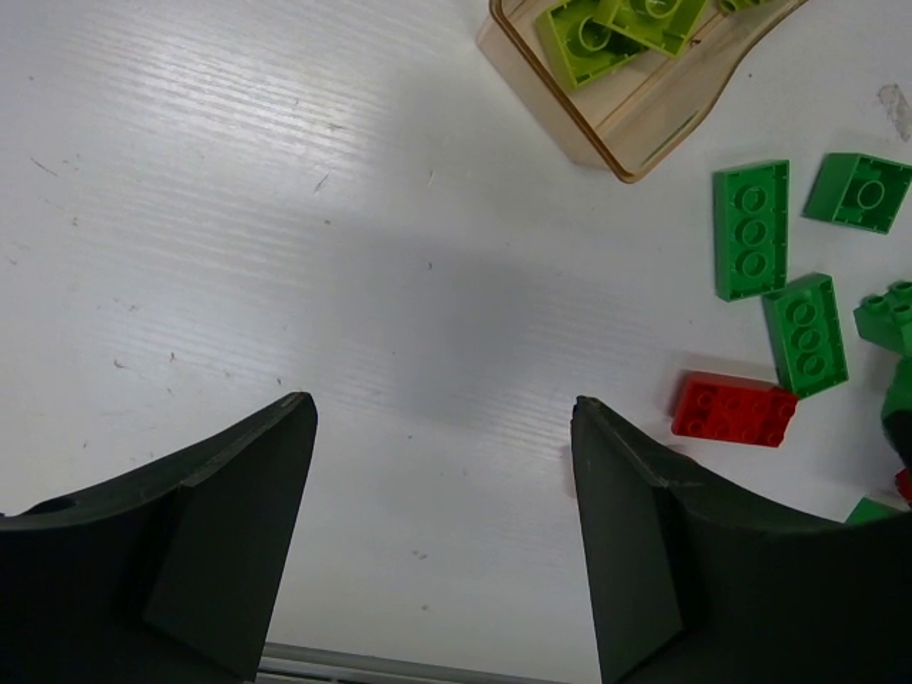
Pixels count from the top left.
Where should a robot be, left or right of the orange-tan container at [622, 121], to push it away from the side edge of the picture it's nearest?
right
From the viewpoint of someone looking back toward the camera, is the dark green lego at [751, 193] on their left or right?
left
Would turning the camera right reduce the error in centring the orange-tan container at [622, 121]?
yes
